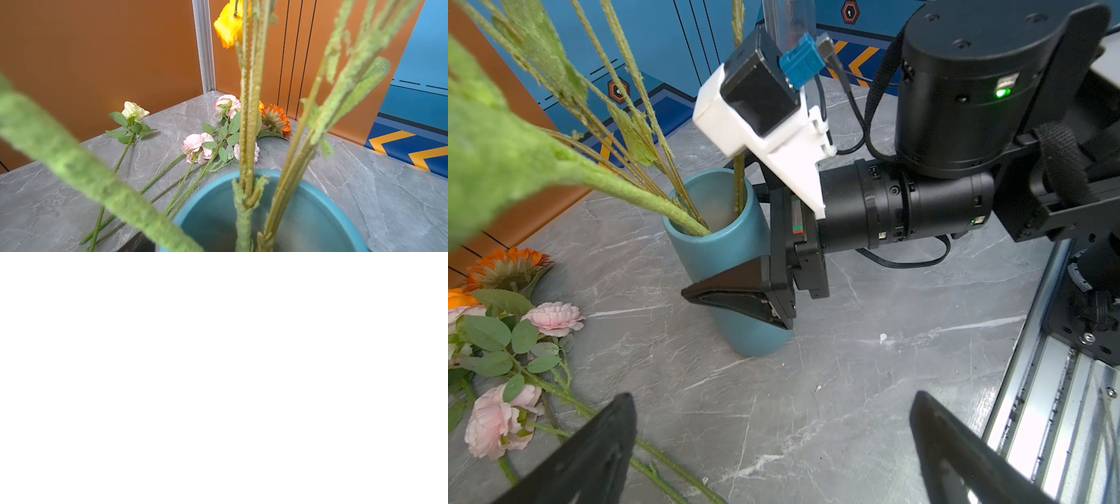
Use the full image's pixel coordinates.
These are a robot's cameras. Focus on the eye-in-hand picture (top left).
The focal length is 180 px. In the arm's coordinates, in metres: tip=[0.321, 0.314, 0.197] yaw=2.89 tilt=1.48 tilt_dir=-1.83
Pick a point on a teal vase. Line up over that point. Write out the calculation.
Teal vase: pixel (341, 213)
Where the gripper would land: (241, 235)
Offset right in the image ≈ 0.040 m
Offset up in the image ≈ -0.008 m (measured parallel to the ground, though from here the point appears above the landing spot)
Image right, in the arm's axes = (cos(yaw), sin(yaw)) = (cos(2.89), sin(2.89)) = (-0.969, 0.249)
Image up, in the arm's axes = (-sin(yaw), cos(yaw)) = (-0.249, -0.969)
Move = offset right × image right + offset up × image up = 0.040 × (-0.969, 0.249) + (-0.008) × (-0.249, -0.969) = (-0.037, 0.018) m
Goal = tip + move = (0.321, 0.314) + (-0.037, 0.018) = (0.284, 0.332) m
Distance to move = √((-0.037)² + 0.018²) = 0.041 m
Lined up already (within 0.02 m)? 0.041 ≥ 0.02, so no
